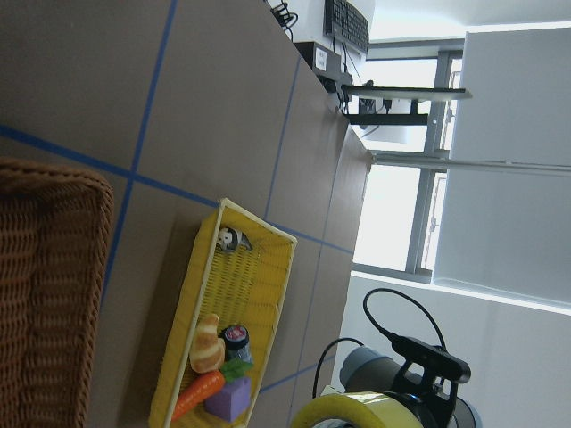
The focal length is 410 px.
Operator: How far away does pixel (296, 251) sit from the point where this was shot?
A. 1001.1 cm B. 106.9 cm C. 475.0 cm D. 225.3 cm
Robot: B.
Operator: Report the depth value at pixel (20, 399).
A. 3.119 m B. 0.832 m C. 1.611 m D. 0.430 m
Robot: D.
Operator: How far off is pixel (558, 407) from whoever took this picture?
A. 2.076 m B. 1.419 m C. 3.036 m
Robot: A.
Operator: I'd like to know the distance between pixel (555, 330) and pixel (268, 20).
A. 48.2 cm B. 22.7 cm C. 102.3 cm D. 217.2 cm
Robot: D.
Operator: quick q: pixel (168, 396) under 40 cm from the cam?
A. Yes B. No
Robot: B.
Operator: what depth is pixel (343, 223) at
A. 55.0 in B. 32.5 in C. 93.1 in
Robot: A.
